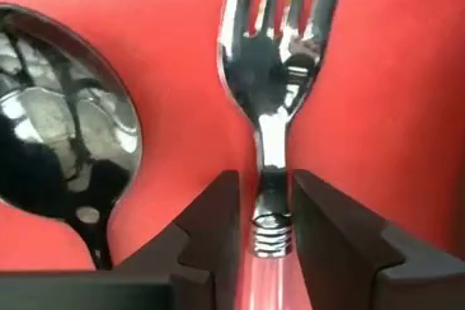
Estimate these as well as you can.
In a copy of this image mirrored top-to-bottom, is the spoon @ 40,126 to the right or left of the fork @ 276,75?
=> left
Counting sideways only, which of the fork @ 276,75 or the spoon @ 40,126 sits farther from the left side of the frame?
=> the fork
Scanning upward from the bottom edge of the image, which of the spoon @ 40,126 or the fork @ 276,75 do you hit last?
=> the fork
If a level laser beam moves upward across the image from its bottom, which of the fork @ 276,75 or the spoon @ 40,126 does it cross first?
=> the spoon
